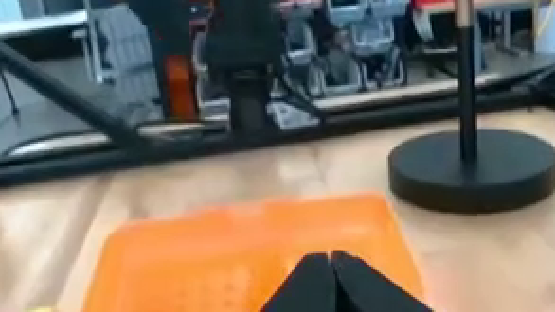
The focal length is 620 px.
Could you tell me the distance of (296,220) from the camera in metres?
0.494

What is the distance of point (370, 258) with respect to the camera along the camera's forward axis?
45.1 cm

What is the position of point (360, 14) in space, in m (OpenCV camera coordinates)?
(0.307, -0.523, 2.281)

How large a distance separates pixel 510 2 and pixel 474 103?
6.550 feet

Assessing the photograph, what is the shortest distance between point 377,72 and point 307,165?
1765 mm

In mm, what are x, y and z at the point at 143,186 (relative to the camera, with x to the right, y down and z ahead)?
(-150, 34, 681)

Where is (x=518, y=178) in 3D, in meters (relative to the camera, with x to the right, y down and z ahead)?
(0.202, 0.019, 0.516)

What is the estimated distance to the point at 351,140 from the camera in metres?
0.732

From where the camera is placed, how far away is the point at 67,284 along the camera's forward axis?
1.600 ft

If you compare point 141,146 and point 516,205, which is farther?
point 141,146

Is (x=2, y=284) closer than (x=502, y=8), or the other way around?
(x=2, y=284)

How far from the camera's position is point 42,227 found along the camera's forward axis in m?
0.600

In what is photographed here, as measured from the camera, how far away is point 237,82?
0.742 meters

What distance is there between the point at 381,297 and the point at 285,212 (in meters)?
0.416

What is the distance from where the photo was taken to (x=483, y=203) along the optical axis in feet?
1.683

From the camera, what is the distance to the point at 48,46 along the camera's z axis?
14.672 feet

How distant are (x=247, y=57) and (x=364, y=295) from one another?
656 millimetres

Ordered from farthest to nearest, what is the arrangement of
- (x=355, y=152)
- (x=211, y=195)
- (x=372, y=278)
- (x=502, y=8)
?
(x=502, y=8), (x=355, y=152), (x=211, y=195), (x=372, y=278)

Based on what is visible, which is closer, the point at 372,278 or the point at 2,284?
the point at 372,278

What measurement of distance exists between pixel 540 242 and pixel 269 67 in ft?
1.280

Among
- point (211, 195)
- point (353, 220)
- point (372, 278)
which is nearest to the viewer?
point (372, 278)

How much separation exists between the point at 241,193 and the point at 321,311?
54.5 cm

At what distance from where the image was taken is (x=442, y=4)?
2.361 metres
